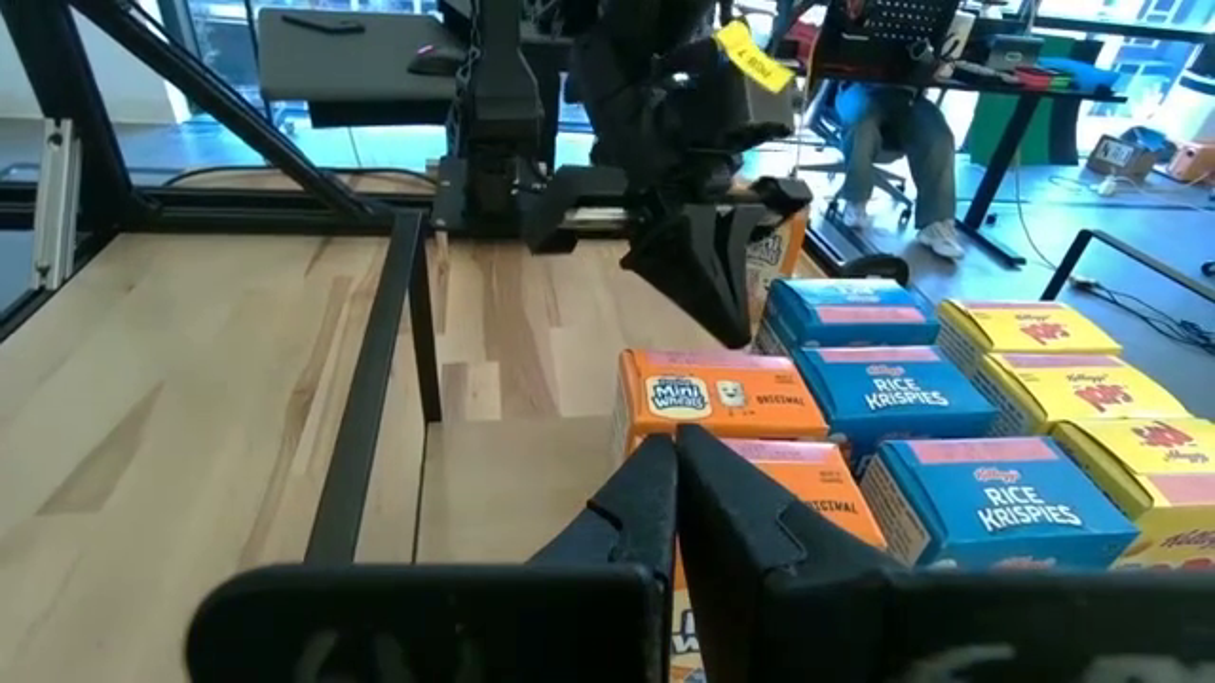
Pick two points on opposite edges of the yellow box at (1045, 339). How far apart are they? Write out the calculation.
Real size ≈ 8.0 cm
Edge pixels: (938, 338), (1115, 341)
Size in pixels = √((1115 − 938)² + (341 − 338)²) = 177 px
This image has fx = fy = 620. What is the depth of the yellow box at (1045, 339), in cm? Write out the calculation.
Depth = focal length × real size ÷ size in pixels = 620 × 8.0 ÷ 177 = 28.0 cm
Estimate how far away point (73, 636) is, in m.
0.29
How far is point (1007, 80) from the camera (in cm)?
251.3
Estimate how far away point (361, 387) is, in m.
0.19
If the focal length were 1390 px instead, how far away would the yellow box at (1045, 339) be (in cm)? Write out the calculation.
Depth = focal length × real size ÷ size in pixels = 1390 × 8.0 ÷ 177 = 62.8 cm
